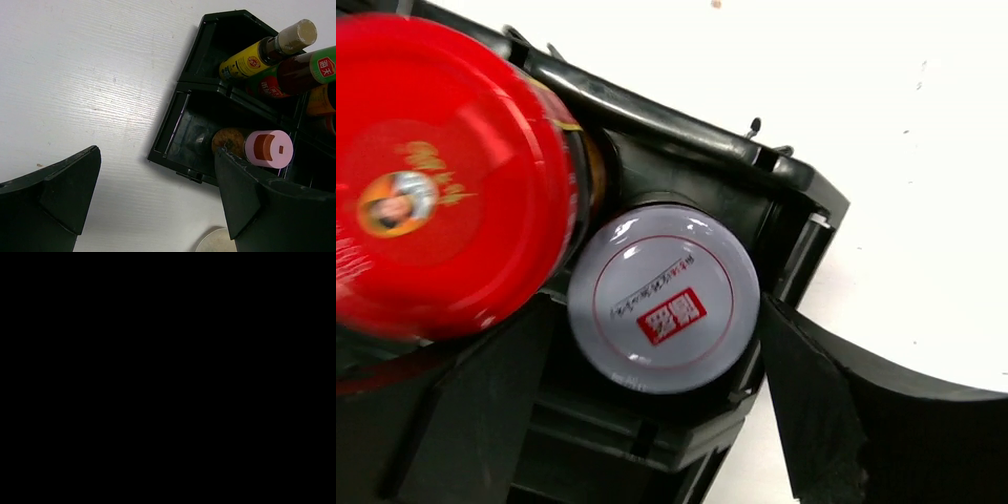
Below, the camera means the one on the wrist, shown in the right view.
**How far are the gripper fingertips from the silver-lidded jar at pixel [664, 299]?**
0.8in.

